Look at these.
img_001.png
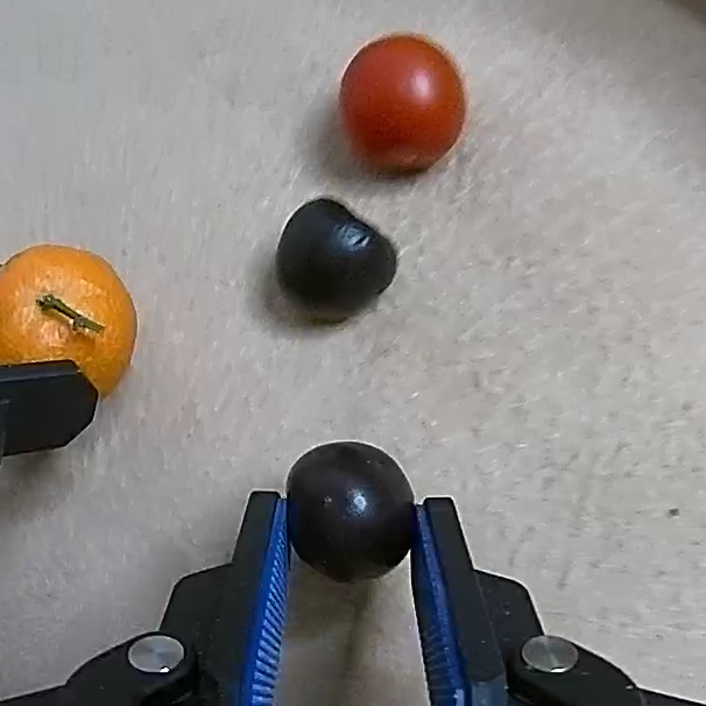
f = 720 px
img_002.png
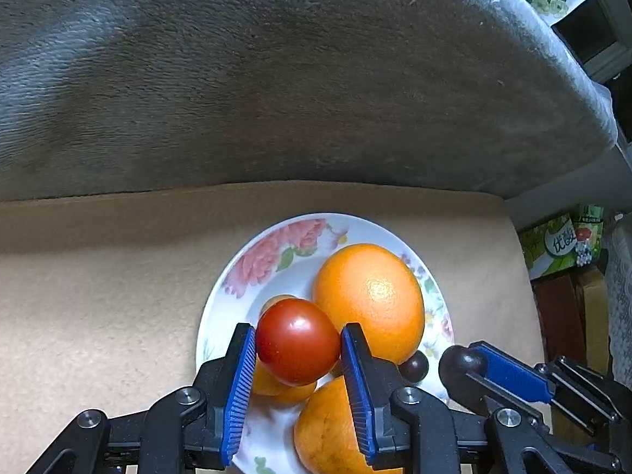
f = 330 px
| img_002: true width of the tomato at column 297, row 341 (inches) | 1 |
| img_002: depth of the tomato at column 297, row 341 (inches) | 4 |
